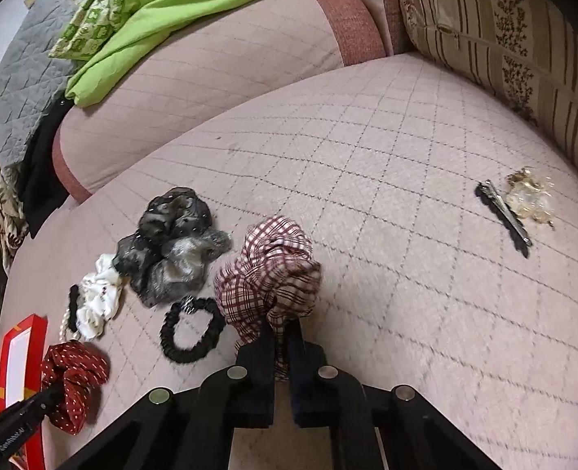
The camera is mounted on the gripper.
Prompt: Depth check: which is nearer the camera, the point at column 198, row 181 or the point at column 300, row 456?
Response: the point at column 300, row 456

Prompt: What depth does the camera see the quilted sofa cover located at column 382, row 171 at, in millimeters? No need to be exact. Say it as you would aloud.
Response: one hundred ninety-two millimetres

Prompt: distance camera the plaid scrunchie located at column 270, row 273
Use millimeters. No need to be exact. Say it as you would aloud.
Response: one hundred fourteen millimetres

